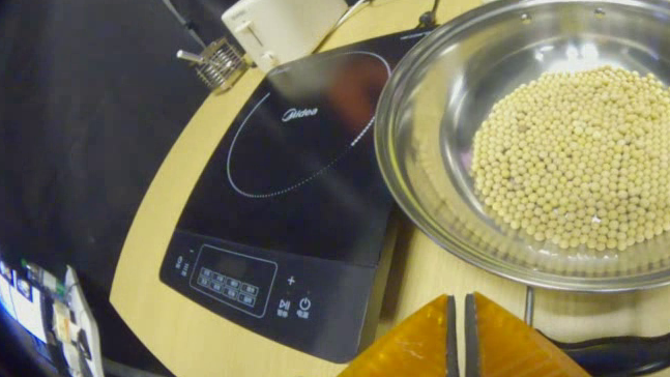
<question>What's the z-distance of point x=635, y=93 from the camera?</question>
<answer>16.6 centimeters</answer>
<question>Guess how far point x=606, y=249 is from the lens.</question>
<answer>14.3 centimeters</answer>
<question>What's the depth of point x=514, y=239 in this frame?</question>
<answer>18.0 centimeters</answer>
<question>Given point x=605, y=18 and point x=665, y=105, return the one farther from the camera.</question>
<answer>Point x=605, y=18</answer>
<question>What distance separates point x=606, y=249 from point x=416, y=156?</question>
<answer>14.3 centimeters</answer>
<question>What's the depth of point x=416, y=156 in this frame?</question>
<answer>22.1 centimeters</answer>
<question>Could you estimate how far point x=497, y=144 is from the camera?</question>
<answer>22.3 centimeters</answer>
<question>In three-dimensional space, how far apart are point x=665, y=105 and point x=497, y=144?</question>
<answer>14.5 centimeters</answer>
